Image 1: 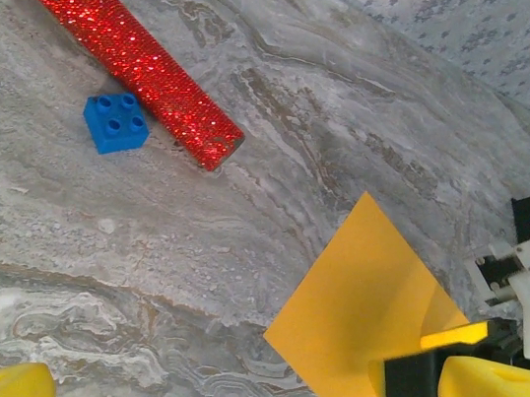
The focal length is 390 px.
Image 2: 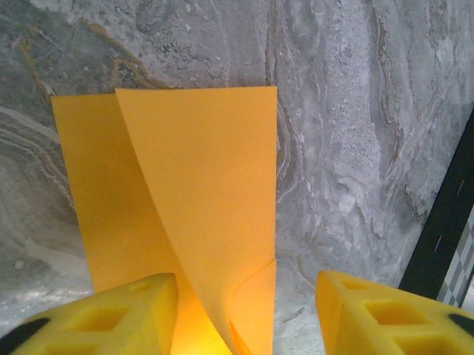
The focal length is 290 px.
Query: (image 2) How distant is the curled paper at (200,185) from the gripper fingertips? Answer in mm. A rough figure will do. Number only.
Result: 50
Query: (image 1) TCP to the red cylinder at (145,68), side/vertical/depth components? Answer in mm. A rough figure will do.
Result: 66 to the left / 62 up / 209 forward
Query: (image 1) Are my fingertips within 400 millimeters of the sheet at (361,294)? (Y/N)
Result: Y
